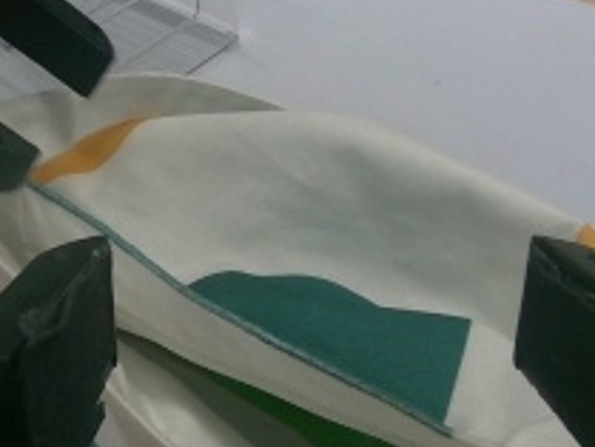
Of the spot at x=249, y=112 and the spot at x=550, y=92, nearest the camera position is the spot at x=249, y=112.
Judging by eye, the spot at x=505, y=266 is 0.243 metres from the camera.
The camera sees the cloth located at x=303, y=217 at a depth of 0.262 metres.
From the lens, the spot at x=513, y=1 is about 0.443 metres away.
